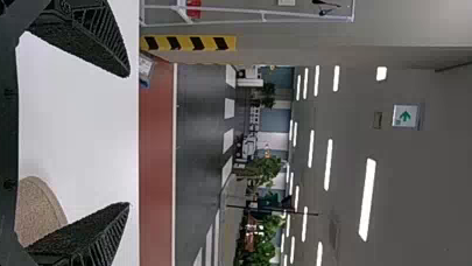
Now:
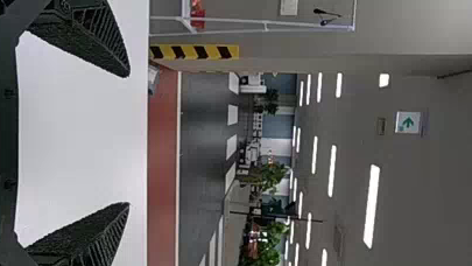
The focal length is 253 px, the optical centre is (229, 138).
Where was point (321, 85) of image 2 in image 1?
[318, 79]
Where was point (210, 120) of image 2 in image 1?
[206, 114]
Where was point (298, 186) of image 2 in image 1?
[295, 179]
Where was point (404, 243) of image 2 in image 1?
[399, 235]
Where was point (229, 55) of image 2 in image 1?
[225, 46]
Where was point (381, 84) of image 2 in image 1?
[378, 78]
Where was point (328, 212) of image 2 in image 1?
[323, 206]
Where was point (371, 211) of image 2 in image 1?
[366, 205]
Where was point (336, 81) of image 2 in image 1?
[333, 74]
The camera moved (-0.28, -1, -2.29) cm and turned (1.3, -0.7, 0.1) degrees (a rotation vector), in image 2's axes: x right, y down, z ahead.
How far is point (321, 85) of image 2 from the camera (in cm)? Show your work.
Same point in image 1: (318, 79)
Lens distortion: small
Corrected for the turn = (318, 79) rotated by (-1.3, 0.7, -0.1) degrees = (321, 85)
Shift in x = 321 − 321 = 0 px, too small to triangulate
Depth ≈ 792.2 cm
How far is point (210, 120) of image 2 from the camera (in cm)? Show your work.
Same point in image 1: (206, 114)
Lens distortion: small
Corrected for the turn = (206, 114) rotated by (-1.3, 0.7, -0.1) degrees = (209, 120)
Shift in x = 209 − 210 = -1 px, too small to triangulate
Depth ≈ 475.0 cm
